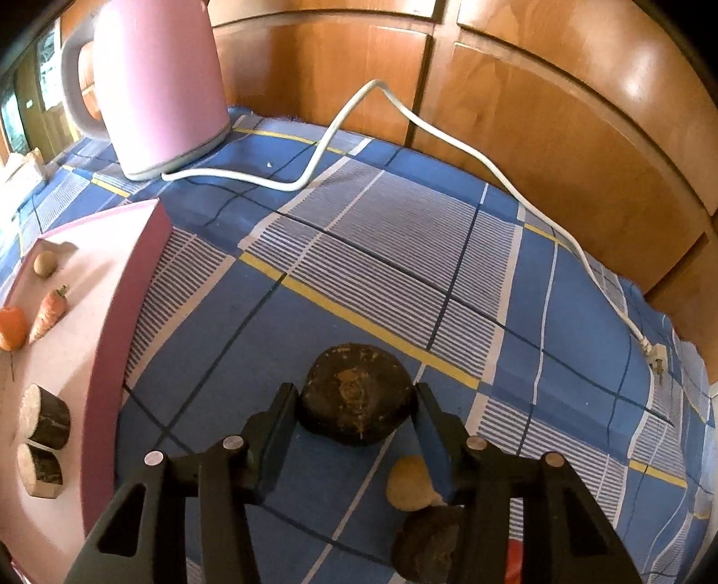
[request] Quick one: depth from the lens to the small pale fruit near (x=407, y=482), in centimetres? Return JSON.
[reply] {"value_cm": 9.2}
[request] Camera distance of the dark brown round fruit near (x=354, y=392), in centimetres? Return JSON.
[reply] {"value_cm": 10.0}
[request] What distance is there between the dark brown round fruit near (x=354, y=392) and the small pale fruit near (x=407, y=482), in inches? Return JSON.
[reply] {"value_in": 1.8}
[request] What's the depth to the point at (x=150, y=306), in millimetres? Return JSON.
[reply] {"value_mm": 135}
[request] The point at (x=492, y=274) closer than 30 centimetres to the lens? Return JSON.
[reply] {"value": true}
